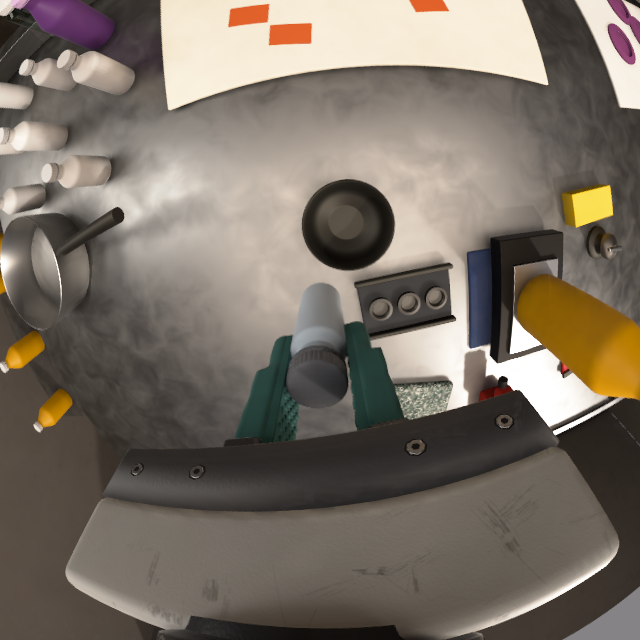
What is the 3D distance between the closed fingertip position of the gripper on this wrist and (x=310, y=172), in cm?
31.2

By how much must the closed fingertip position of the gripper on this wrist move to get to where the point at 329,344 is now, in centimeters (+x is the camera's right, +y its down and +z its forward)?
(0.3, -0.3, -2.9)

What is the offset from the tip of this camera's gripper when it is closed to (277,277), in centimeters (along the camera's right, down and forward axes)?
(-6.6, -7.8, 28.6)

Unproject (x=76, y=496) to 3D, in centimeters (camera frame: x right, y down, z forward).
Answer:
(-140.9, 102.1, 105.1)

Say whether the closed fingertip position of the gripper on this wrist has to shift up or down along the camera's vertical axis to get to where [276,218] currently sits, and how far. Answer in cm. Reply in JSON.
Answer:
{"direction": "up", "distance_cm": 15.9}

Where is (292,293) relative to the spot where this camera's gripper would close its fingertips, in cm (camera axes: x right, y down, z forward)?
(-4.4, -5.4, 29.6)

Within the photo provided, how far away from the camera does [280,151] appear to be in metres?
0.360

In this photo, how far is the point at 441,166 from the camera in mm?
363

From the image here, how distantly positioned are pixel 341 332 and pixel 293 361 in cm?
3.1

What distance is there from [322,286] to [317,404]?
8.3cm

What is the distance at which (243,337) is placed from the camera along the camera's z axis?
48.1cm

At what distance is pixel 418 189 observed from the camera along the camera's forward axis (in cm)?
37.9

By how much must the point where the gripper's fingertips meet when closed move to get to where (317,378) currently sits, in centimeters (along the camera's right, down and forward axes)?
(-0.2, 0.8, -4.5)

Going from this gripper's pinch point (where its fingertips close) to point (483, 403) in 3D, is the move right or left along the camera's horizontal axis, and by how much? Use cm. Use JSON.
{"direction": "right", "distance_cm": 3.7}

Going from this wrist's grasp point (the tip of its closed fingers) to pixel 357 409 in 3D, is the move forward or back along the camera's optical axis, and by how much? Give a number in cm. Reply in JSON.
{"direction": "back", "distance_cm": 6.4}

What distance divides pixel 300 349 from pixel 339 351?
0.67 inches

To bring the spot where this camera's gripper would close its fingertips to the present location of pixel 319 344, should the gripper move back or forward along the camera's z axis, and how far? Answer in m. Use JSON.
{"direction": "back", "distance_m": 0.031}

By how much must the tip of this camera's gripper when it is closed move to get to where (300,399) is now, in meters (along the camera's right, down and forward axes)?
(-0.009, 0.018, -0.040)

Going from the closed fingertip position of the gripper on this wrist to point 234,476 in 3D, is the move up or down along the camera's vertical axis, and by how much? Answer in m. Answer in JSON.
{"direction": "down", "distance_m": 0.022}

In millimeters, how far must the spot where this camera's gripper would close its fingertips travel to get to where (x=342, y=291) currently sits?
302
